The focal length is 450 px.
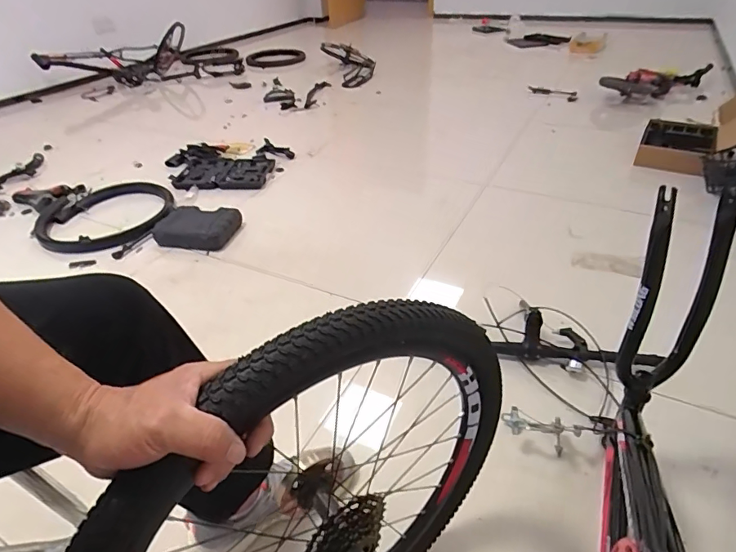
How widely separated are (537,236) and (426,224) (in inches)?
17.57

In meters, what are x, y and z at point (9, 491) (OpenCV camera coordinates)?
(-0.654, 0.393, 0.828)

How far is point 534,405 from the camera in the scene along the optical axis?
0.92 meters

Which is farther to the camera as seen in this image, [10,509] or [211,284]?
[211,284]

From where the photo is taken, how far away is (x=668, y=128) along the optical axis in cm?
183.9

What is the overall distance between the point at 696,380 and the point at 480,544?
112.8 cm

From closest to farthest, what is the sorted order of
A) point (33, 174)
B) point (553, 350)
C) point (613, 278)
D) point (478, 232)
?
point (553, 350) → point (613, 278) → point (478, 232) → point (33, 174)

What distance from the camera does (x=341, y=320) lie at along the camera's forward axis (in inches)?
15.49

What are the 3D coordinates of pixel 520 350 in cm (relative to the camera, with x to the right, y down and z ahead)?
(34.3, 16.8, 102.2)

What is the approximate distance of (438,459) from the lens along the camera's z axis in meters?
0.63

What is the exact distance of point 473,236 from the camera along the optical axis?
1.71 metres

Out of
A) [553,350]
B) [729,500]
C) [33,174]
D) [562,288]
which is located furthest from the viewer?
[33,174]

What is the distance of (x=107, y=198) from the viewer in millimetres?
1758

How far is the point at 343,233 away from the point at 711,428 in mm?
1328

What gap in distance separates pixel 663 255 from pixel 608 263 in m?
0.70

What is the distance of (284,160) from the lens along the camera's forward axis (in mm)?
1997

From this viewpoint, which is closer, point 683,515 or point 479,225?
point 683,515

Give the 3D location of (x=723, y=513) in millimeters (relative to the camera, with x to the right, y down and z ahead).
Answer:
(580, 387, 741)

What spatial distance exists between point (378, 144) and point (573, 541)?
1979 mm

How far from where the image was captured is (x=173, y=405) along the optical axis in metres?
0.32

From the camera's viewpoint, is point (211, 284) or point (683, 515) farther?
point (211, 284)

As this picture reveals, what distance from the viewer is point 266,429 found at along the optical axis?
0.39 meters

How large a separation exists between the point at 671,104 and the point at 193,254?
8.045 feet
